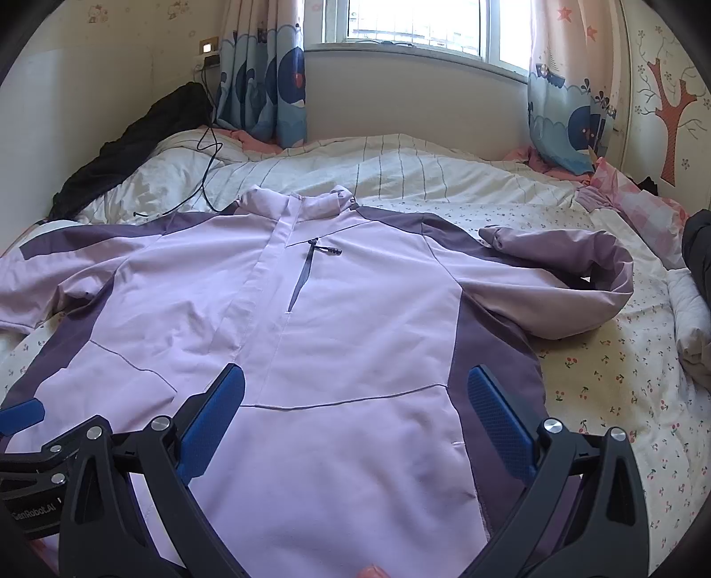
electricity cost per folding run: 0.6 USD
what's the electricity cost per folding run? It's 0.6 USD per folding run.
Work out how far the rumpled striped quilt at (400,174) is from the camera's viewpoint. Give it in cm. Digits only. 63.0
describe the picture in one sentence A light purple jacket with darker side panels is spread out on a bed below a curtained window, with a black gripper with blue pads in the foreground.
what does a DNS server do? translates domain names to IP addresses
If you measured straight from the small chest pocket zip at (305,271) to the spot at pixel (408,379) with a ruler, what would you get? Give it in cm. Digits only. 13.8
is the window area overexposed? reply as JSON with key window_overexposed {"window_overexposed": true}
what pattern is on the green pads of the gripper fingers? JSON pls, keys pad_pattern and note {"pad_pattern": null, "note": "the pads are blue, not green, and look plain"}
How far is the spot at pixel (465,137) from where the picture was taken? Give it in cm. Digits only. 90.1
